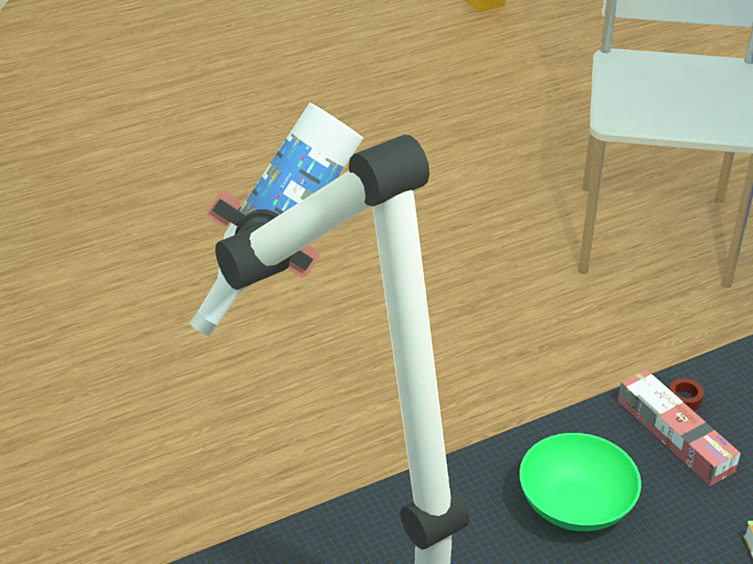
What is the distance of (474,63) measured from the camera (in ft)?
13.948

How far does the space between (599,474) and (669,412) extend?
0.454 feet

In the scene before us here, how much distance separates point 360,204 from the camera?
47.33 inches

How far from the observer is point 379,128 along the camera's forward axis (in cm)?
395.5

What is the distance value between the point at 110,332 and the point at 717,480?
1.932 metres

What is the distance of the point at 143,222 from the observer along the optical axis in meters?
3.592

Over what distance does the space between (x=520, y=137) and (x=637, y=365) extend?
102.8 centimetres

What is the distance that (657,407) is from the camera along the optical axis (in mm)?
1737

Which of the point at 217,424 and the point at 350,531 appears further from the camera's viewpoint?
the point at 217,424

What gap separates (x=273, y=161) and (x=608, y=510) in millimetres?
628

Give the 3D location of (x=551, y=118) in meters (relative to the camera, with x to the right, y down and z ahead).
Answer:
(0.553, -0.516, 3.995)

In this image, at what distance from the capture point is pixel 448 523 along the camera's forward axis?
1.386m

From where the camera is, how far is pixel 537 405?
3041 millimetres

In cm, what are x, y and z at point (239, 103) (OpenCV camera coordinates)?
(-44.0, -57.2, 406.3)

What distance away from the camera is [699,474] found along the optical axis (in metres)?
1.690

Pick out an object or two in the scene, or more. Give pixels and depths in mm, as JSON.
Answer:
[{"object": "box", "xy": [679, 427], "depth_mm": 1708}]

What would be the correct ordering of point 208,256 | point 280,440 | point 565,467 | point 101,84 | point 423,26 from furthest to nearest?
1. point 423,26
2. point 101,84
3. point 208,256
4. point 280,440
5. point 565,467

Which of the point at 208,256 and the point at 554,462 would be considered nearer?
the point at 554,462
